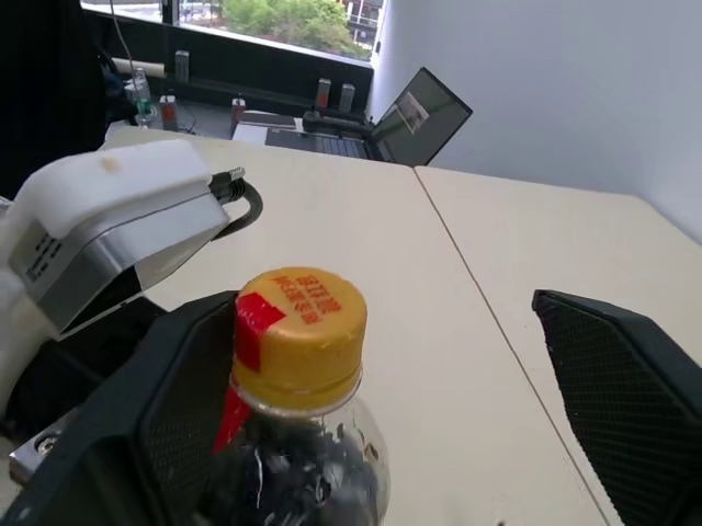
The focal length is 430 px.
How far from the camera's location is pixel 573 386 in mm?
87

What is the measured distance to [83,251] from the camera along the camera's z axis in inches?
3.70

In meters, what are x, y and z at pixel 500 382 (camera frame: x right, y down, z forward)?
(0.110, 0.087, 0.309)

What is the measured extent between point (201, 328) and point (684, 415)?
0.248ft

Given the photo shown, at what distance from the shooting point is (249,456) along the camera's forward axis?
9.8cm

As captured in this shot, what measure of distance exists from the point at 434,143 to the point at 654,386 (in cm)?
83.2

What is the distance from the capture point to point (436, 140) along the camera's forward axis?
0.846m

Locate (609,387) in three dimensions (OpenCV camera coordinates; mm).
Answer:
(46, 22, 75)

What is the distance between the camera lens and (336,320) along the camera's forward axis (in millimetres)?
91

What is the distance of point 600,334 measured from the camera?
0.254 ft

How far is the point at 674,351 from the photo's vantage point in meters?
0.068

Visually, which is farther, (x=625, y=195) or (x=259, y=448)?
(x=625, y=195)

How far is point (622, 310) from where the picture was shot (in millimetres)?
80

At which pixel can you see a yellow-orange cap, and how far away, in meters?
(301, 328), 0.088 meters

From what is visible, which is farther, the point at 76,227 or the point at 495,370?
the point at 495,370

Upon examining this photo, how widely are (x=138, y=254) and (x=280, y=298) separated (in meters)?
0.034

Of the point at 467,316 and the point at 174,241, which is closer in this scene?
the point at 174,241
